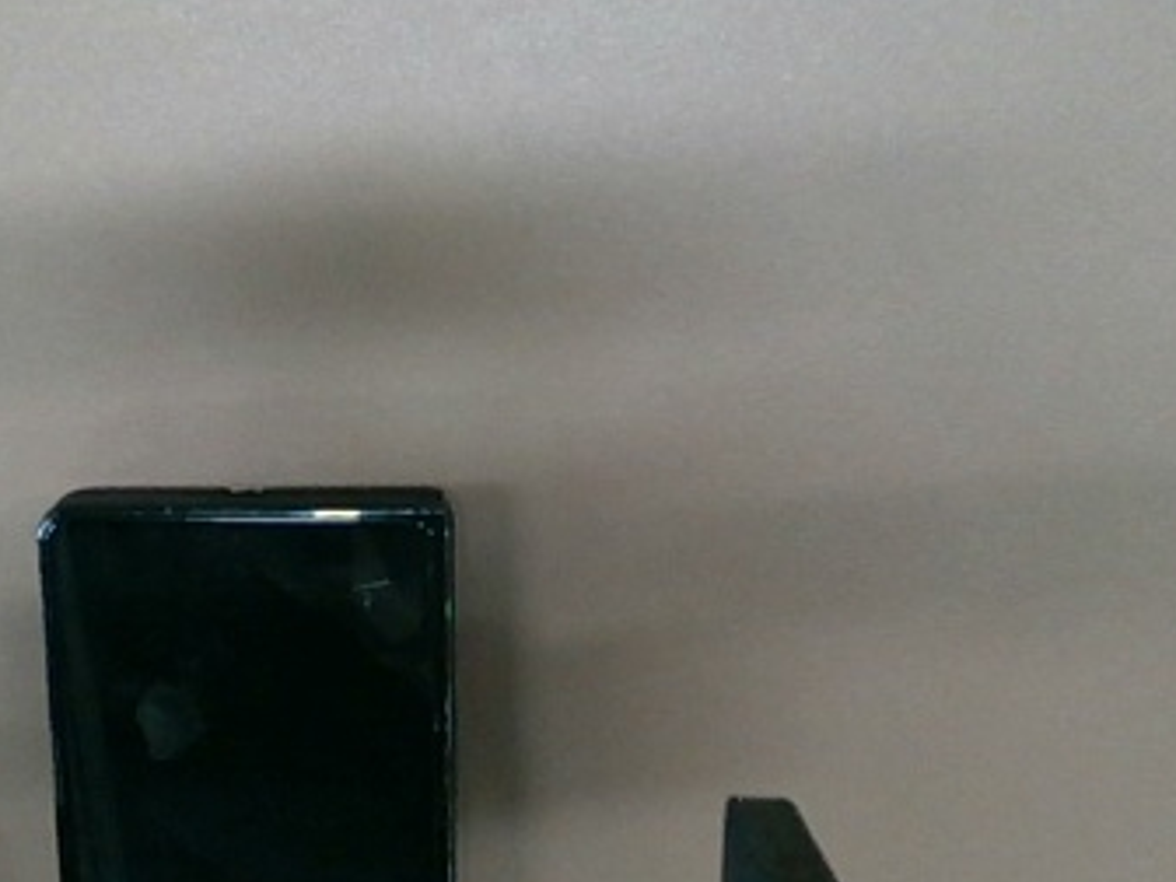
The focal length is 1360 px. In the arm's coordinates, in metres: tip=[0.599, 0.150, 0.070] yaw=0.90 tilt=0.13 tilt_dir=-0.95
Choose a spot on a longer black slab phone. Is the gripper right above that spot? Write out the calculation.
Longer black slab phone: at (250, 680)
Going straight down, the gripper lands at: (366, 596)
Gap right in the image ≈ -0.020 m
Gap up in the image ≈ -0.015 m
Image right, in the arm's axes = (cos(yaw), sin(yaw)) = (cos(0.90), sin(0.90)) = (0.622, 0.783)
Image up, in the arm's axes = (-sin(yaw), cos(yaw)) = (-0.783, 0.622)
Move = gap right × image right + gap up × image up = -0.020 × (0.622, 0.783) + (-0.015) × (-0.783, 0.622) = (-0.001, -0.025) m
Target = tip + move = (0.599, 0.150) + (-0.001, -0.025) = (0.598, 0.125) m
Distance to move = √((-0.001)² + (-0.025)²) = 0.025 m
Lined up (within 0.02 m)? 0.025 ≥ 0.02, so no
